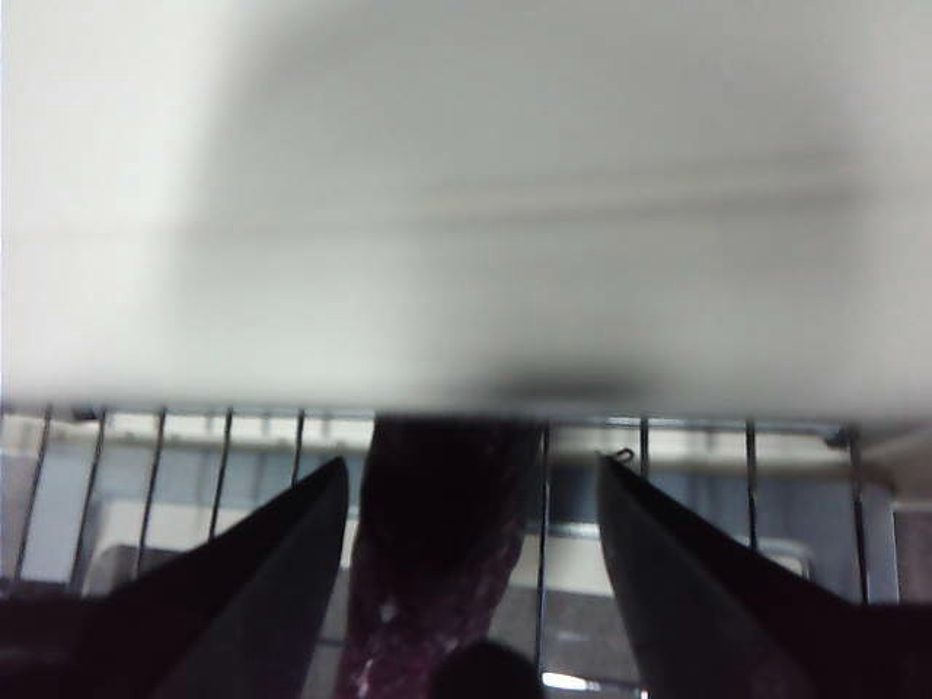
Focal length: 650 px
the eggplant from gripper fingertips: 1.3 centimeters
